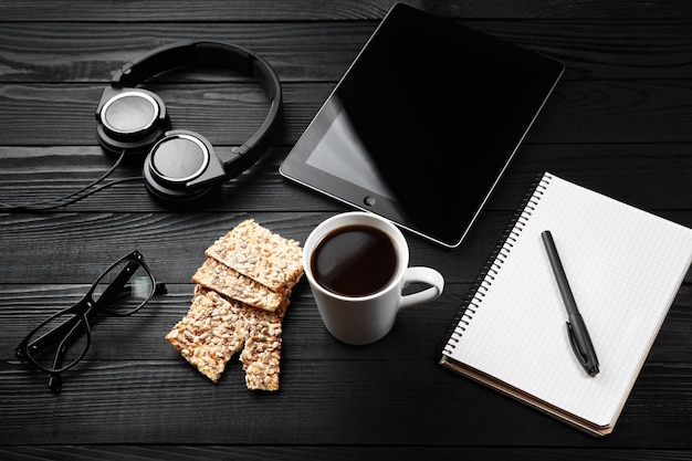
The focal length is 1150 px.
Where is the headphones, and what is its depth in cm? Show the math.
Location: (180, 148)
Edge pixels: (98, 142), (280, 93)
Size in the image = sqrt((280 - 98)^2 + (142 - 93)^2) = 188 px
Real size ≈ 18.6 cm
Distance = focal length * real size / size in the image = 1150 * 18.6 / 188 = 113.8 cm
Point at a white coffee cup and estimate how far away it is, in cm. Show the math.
Location: (378, 303)
Edge pixels: (328, 218), (391, 326)
Size in the image = sqrt((391 - 328)^2 + (326 - 218)^2) = 125 px
Real size ≈ 10.8 cm
Distance = focal length * real size / size in the image = 1150 * 10.8 / 125 = 99.4 cm
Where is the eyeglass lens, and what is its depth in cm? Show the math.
Location: (59, 342)
Edge pixels: (34, 362), (84, 321)
Size in the image = sqrt((84 - 34)^2 + (362 - 321)^2) = 65 px
Real size ≈ 5.9 cm
Distance = focal length * real size / size in the image = 1150 * 5.9 / 65 = 104.4 cm
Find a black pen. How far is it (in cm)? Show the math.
Location: (572, 312)
Edge pixels: (545, 231), (593, 375)
Size in the image = sqrt((593 - 545)^2 + (375 - 231)^2) = 152 px
Real size ≈ 13.4 cm
Distance = focal length * real size / size in the image = 1150 * 13.4 / 152 = 101.4 cm
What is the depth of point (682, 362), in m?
1.033
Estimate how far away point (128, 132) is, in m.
1.136
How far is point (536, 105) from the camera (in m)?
1.156
